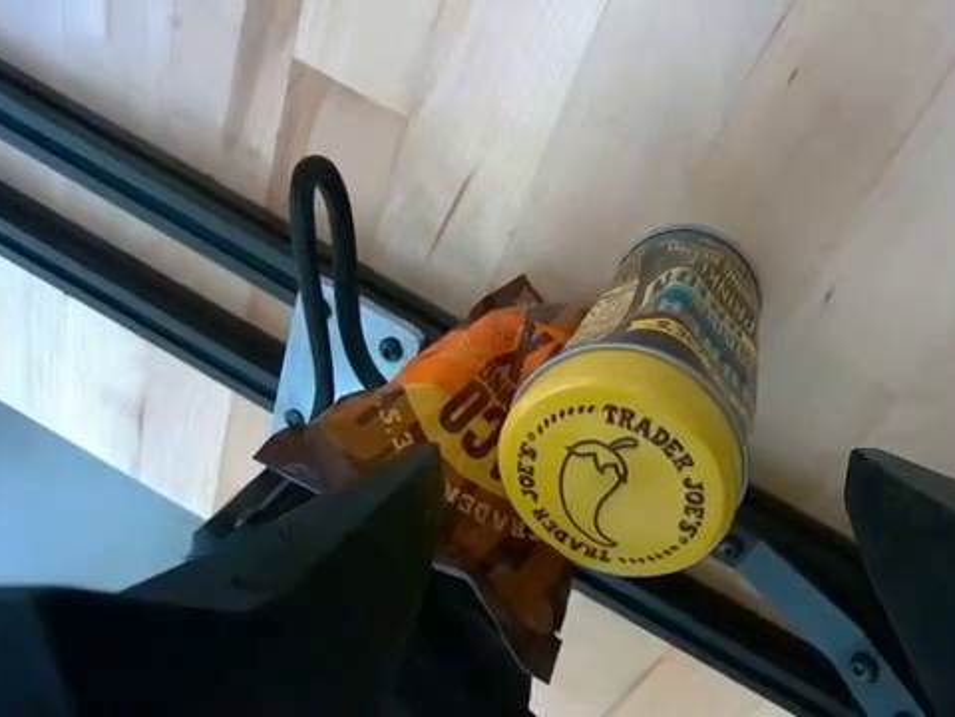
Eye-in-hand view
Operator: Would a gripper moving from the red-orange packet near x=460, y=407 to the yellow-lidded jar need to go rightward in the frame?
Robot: Yes.
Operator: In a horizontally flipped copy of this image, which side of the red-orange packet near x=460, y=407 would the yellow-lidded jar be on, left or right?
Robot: Left.
